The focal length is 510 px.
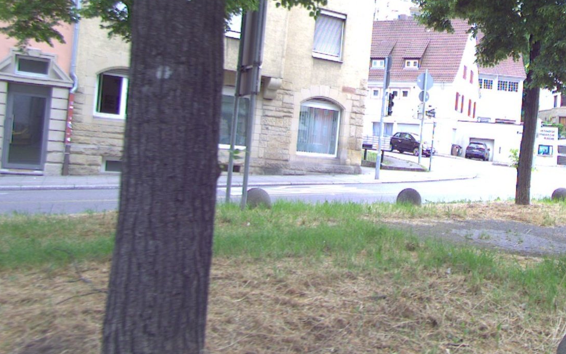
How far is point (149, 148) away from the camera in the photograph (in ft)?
8.15

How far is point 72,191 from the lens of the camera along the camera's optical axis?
1214cm

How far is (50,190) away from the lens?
12.3m

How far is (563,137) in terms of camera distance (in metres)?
48.2

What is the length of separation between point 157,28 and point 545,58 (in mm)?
7576

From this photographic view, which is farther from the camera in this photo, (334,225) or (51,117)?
(51,117)

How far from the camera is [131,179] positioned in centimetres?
249

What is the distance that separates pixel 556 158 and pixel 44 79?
39797mm

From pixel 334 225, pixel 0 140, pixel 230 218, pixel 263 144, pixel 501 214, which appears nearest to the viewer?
pixel 334 225

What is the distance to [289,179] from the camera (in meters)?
16.3

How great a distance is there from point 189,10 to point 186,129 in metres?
0.55

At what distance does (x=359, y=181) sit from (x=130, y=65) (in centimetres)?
1397

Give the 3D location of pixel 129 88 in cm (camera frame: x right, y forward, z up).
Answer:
(-70, 251, 40)

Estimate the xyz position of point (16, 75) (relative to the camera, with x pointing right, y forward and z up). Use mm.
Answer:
(-7428, 15810, 2813)

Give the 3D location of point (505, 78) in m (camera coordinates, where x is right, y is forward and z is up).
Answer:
(27.16, 58.37, 11.49)

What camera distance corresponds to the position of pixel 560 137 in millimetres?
49108

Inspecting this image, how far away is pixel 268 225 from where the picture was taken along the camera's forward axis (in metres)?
6.08

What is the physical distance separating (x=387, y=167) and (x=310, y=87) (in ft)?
19.0

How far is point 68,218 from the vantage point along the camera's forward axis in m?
6.35

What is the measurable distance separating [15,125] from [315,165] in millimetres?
9420

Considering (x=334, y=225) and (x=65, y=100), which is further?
(x=65, y=100)

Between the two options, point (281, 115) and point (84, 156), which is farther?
point (281, 115)

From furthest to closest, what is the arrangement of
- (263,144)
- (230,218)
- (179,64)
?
(263,144), (230,218), (179,64)
